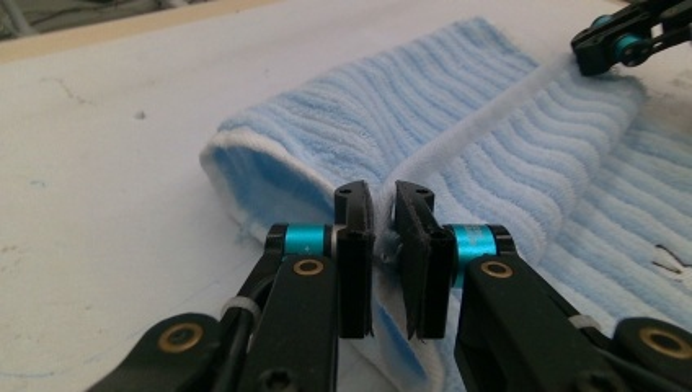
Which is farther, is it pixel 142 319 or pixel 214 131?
pixel 214 131

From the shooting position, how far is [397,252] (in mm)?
97

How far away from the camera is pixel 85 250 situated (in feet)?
0.45

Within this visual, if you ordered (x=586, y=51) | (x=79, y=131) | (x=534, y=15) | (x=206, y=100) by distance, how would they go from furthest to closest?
(x=534, y=15)
(x=586, y=51)
(x=206, y=100)
(x=79, y=131)

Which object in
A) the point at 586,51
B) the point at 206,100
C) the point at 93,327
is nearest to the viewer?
the point at 93,327

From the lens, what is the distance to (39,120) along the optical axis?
0.604ft

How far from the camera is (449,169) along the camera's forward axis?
0.18 meters

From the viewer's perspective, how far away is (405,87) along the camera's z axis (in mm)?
228

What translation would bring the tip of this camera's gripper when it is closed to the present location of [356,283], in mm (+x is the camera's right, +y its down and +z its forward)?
(-7, 12, -33)

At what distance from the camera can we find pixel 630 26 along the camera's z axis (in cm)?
22.3

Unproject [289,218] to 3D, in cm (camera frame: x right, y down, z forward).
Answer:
(-2.4, 0.9, 14.9)

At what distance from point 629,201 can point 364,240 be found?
187mm

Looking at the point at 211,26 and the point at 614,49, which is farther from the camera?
the point at 211,26

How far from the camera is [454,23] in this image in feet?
0.88

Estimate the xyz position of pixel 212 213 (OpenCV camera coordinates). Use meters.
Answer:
(-0.059, 0.007, 0.156)

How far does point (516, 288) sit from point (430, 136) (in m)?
0.15

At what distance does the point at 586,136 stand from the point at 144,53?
0.29m

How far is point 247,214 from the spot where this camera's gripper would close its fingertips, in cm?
6.3

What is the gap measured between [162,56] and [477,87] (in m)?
0.21

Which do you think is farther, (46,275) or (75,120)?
(75,120)

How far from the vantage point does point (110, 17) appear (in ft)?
5.26

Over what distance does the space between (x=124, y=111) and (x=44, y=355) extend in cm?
13.1

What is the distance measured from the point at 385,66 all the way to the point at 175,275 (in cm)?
17.5

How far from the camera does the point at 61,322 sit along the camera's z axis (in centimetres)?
12.0

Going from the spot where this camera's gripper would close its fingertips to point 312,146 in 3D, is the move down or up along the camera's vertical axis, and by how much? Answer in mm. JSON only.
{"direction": "up", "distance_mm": 31}

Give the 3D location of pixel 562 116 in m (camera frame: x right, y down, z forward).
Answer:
(0.134, -0.049, 0.219)

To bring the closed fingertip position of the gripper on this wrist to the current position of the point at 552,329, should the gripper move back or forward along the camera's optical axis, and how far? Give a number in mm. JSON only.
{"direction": "back", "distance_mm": 58}
